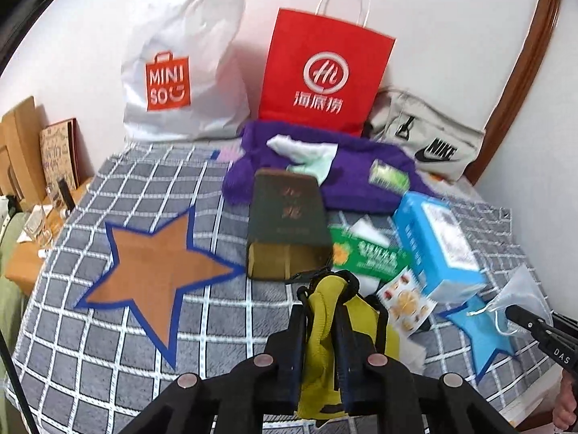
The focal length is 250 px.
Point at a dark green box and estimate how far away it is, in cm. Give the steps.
Pixel: (285, 228)
Edge pixels: (249, 223), (327, 227)
Size in pixels = sqrt((327 - 249)^2 + (227 - 223)^2) = 78 px
True size: about 7.5 cm
Depth = focal length * true size / size in pixels = 250 * 7.5 / 78 = 24.0 cm
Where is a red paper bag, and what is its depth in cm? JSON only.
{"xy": [325, 69], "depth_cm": 37.8}
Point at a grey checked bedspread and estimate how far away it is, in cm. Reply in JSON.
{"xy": [120, 352], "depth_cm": 15.8}
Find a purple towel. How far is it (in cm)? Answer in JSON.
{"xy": [349, 175], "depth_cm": 43.5}
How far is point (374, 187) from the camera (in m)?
0.430
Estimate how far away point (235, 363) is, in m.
0.192
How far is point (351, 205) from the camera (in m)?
0.352
